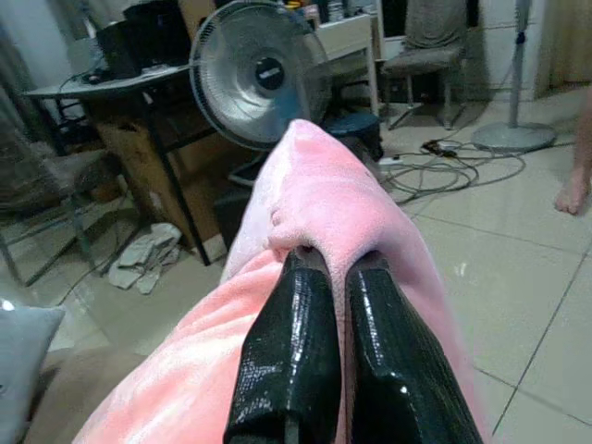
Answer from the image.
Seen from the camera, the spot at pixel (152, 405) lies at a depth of 10.9 centimeters.
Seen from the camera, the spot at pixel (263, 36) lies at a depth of 109.1 centimeters.
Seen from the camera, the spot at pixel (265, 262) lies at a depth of 13.2 centimeters.
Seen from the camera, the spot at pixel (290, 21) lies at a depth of 111.5 centimeters.
